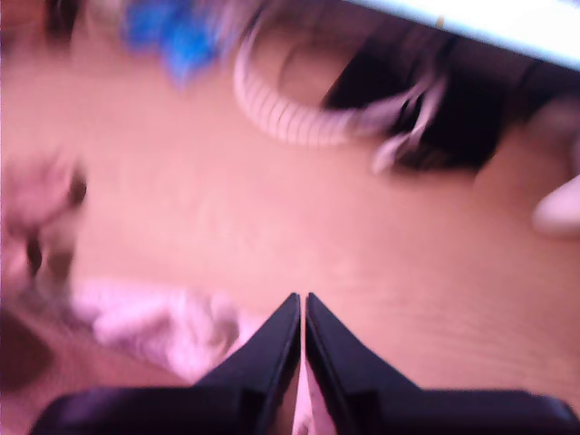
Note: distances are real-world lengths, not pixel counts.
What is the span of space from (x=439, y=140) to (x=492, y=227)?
10.2 cm

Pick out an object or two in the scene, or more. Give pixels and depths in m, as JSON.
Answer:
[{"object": "blurred white sock", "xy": [153, 318], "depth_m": 0.246}]

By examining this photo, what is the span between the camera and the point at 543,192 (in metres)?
0.394

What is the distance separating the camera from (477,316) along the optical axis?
32.6 centimetres

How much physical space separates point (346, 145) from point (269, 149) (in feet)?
0.257

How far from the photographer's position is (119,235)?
353 millimetres

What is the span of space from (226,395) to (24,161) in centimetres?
42.0

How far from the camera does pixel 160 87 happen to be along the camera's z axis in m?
0.448

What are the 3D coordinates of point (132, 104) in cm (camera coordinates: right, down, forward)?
(-17.1, -12.1, 43.3)

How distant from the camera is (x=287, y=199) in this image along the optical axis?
1.243 feet

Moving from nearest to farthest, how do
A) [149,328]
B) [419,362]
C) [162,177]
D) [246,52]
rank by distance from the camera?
[149,328]
[419,362]
[162,177]
[246,52]

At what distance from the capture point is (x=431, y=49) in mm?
460

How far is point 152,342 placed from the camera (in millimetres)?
262

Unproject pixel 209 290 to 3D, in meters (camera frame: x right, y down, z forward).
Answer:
(-0.069, 0.057, 0.329)

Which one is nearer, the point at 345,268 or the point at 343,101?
the point at 345,268

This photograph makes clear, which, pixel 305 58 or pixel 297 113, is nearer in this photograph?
pixel 297 113

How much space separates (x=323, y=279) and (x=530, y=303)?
168 mm

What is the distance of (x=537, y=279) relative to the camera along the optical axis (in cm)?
34.5
